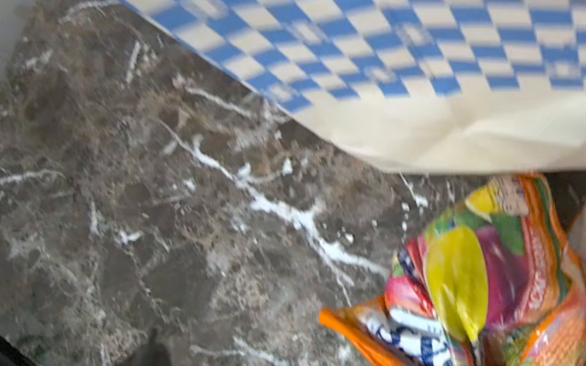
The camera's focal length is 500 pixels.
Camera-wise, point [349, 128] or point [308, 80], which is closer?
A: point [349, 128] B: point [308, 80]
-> B
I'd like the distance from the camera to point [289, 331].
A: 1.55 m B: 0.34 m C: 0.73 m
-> B
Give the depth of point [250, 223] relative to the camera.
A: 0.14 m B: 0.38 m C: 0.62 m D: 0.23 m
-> B
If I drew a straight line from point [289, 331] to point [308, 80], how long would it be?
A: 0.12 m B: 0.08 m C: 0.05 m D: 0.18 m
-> D
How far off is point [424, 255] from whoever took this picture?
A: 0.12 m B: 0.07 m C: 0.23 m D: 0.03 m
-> C
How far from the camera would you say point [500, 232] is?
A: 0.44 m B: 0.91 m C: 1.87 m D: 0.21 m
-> D
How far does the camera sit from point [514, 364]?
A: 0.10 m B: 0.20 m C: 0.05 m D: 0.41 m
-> B
